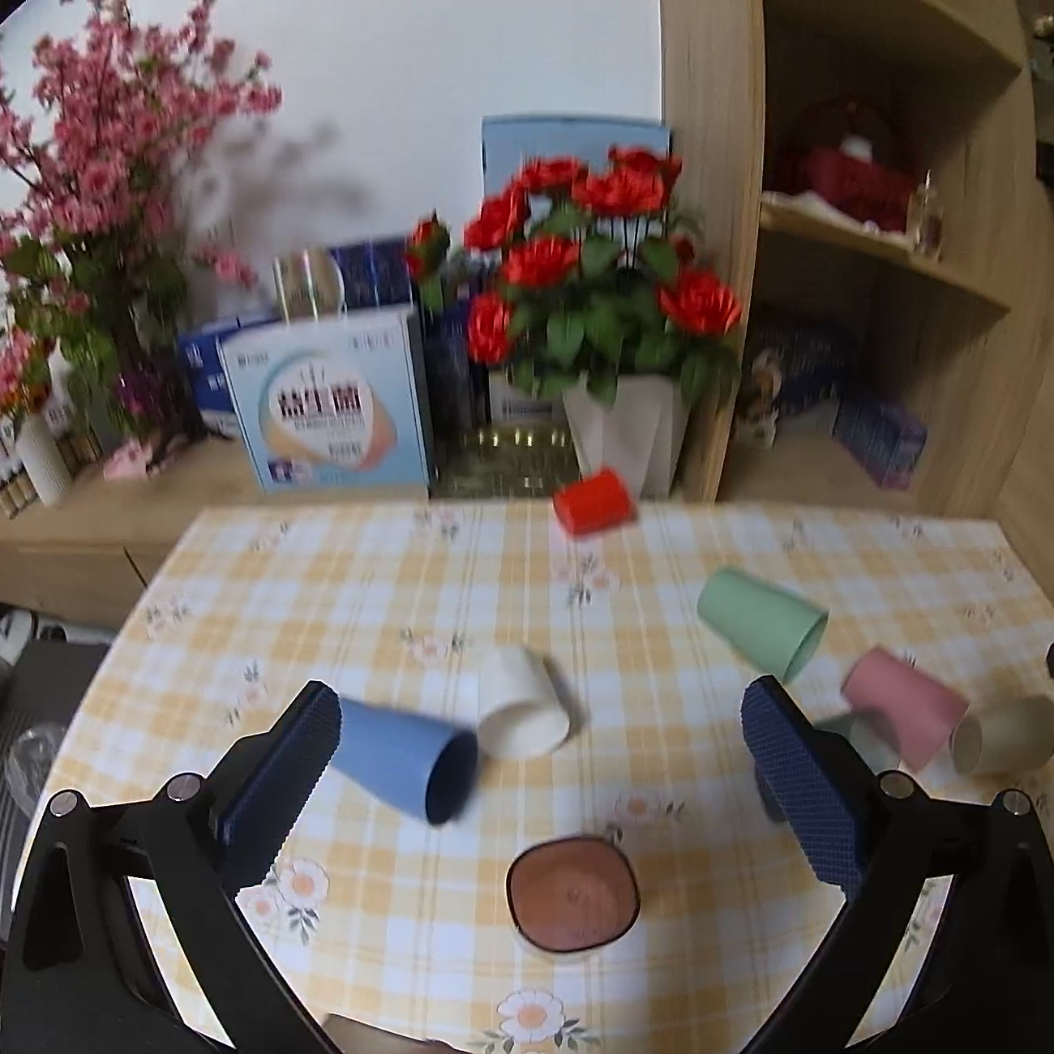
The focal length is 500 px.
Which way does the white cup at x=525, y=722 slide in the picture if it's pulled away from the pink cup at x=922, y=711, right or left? left
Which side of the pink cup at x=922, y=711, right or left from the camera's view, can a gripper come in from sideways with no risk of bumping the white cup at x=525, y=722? right
